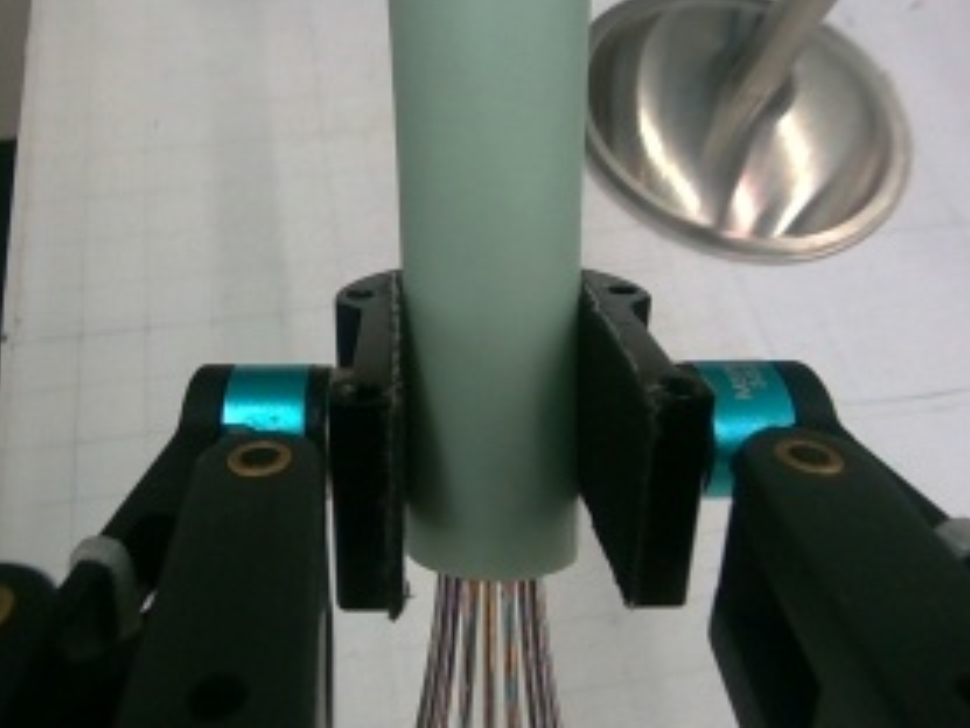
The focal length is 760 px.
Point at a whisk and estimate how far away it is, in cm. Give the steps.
Pixel: (492, 680)
Edges: (428, 651), (548, 651)
Size in the image = 548 − 428 = 120 px
True size ≈ 1.4 cm
Distance = focal length × true size ÷ size in the image = 760 × 1.4 ÷ 120 = 8.9 cm
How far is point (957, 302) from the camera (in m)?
0.292
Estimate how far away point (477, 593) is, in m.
0.091
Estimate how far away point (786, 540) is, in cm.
6.1
